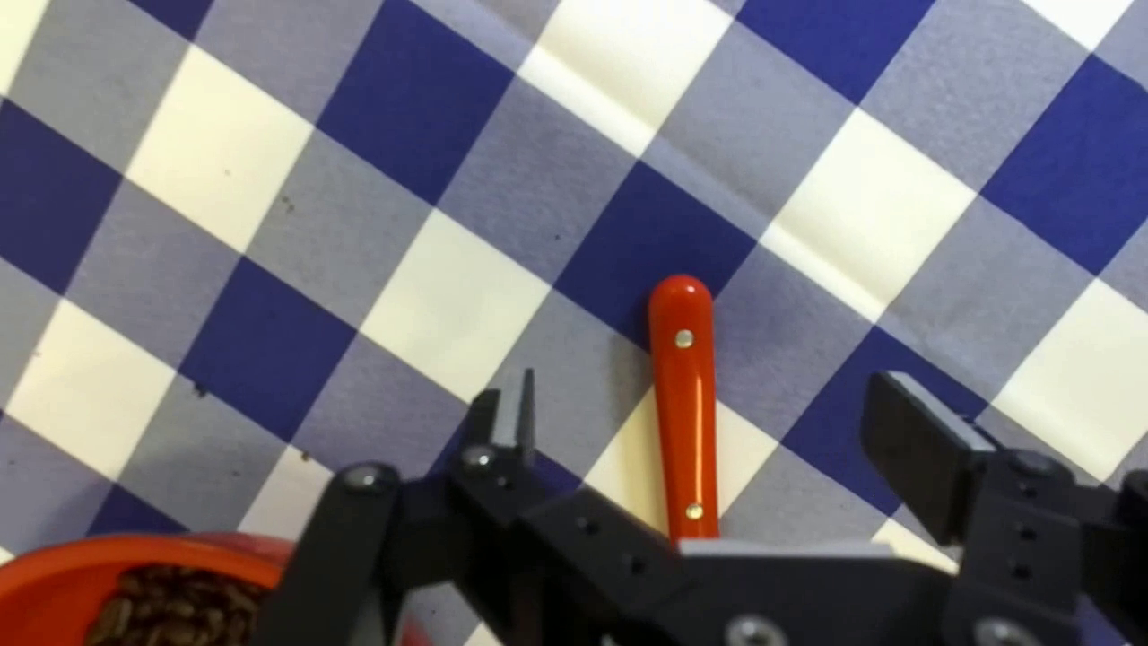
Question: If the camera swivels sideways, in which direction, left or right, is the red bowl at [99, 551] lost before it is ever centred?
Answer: Right

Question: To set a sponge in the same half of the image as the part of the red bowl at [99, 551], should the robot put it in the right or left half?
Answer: Left

